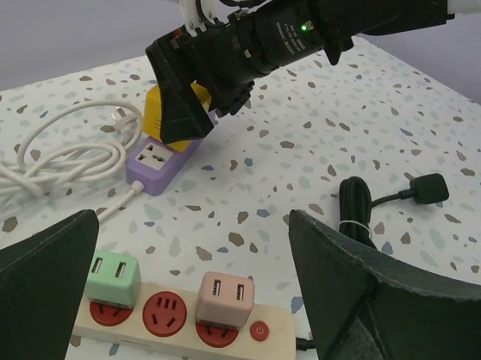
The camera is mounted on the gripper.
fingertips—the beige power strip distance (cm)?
Looks like 18.6 cm.
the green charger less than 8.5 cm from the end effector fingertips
no
